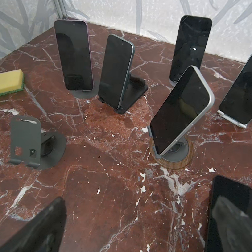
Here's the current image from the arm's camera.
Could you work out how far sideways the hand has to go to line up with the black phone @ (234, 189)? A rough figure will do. right 18 centimeters
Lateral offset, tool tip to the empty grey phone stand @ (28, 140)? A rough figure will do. left 19 centimeters
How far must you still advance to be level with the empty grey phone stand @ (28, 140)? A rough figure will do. around 18 centimeters
